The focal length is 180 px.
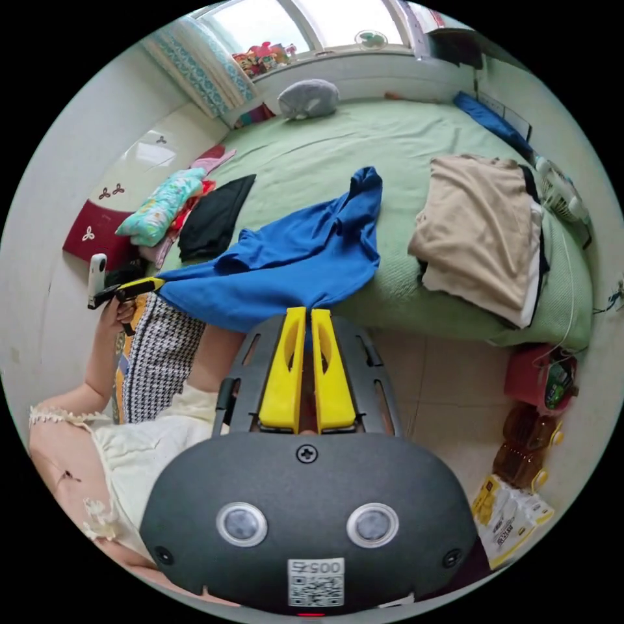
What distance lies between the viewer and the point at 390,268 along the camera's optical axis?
330mm

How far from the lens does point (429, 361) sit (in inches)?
29.61

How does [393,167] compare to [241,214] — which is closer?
[393,167]

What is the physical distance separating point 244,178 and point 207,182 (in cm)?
45.6

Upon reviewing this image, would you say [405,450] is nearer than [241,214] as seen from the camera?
Yes

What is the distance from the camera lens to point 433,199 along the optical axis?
9.85 inches

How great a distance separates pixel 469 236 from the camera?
0.194 metres

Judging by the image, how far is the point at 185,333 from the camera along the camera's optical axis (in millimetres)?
783

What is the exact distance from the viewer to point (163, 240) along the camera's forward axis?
654 millimetres

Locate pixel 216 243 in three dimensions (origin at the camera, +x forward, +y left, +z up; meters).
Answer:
(0.506, 0.314, 0.232)

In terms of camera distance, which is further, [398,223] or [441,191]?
[398,223]

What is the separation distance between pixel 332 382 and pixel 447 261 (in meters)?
0.249

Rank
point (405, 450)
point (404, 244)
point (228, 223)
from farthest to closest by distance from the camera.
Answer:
1. point (228, 223)
2. point (404, 244)
3. point (405, 450)

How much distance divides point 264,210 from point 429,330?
0.570 meters

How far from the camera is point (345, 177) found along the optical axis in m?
0.436

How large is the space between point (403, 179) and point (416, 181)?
3.6cm

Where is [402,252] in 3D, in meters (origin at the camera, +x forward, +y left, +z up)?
(0.327, -0.178, 0.127)

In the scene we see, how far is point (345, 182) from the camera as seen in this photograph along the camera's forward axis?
0.431 m

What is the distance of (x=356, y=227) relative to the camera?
34.4 cm

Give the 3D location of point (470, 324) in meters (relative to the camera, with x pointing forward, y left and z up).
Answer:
(0.283, -0.314, -0.016)

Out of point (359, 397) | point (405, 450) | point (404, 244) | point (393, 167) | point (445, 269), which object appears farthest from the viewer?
point (393, 167)

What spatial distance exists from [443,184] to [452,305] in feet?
0.779
